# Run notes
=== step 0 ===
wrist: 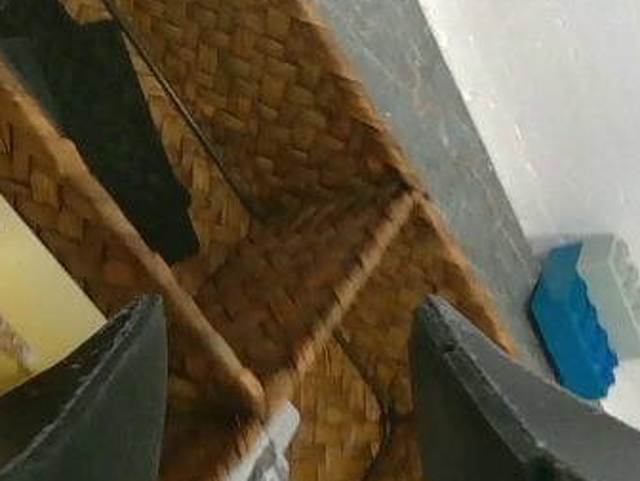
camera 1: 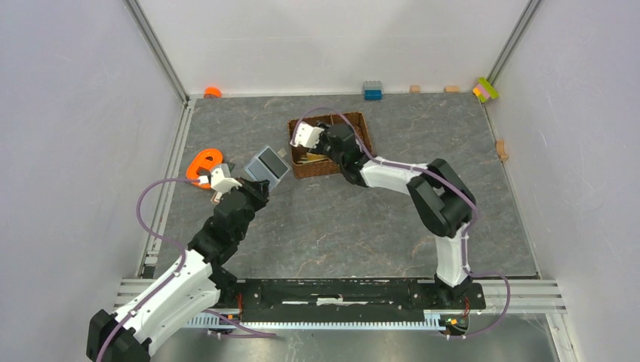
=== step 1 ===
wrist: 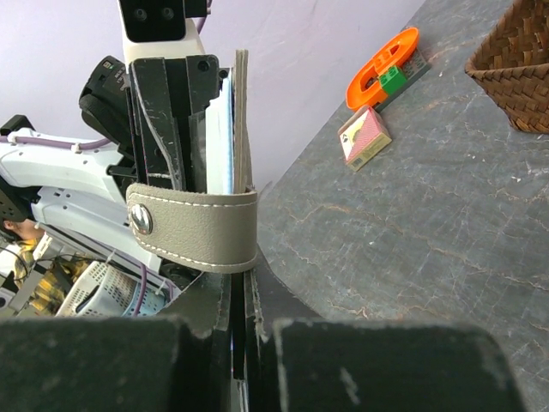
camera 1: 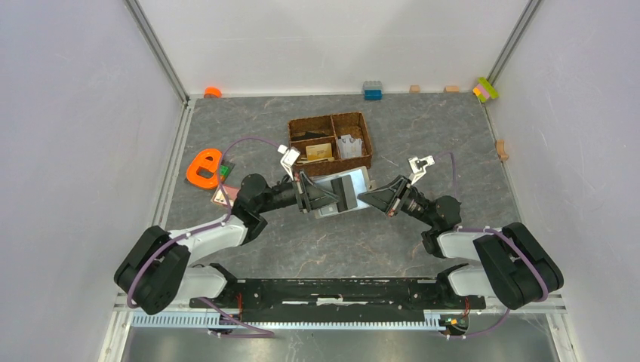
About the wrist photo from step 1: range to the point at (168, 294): 87.5 cm
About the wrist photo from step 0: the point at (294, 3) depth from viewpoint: 23.6 cm
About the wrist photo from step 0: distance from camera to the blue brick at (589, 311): 44.7 cm
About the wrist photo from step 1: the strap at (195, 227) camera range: 9.8 cm
